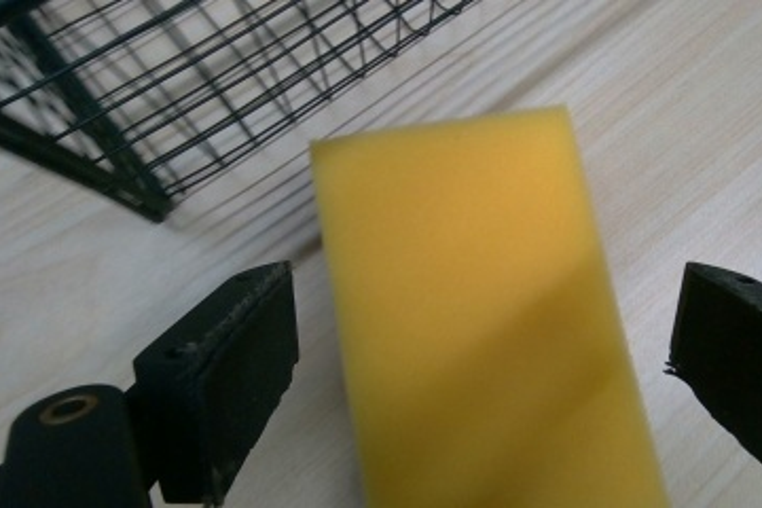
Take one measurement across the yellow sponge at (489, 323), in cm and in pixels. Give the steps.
True size ≈ 6.8 cm
Edge pixels: (342, 346), (612, 304)
Size in the image = sqrt((612 - 342)^2 + (346 - 304)^2) = 273 px
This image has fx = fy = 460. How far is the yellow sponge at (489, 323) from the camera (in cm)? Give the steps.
Distance from the camera = focal length * true size / size in the image = 460 * 6.8 / 273 = 11.5 cm
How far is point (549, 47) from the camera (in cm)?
15.9
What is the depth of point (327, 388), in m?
0.135
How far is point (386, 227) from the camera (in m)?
0.115
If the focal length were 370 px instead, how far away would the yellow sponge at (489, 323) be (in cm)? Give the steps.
Distance from the camera = focal length * true size / size in the image = 370 * 6.8 / 273 = 9.2 cm
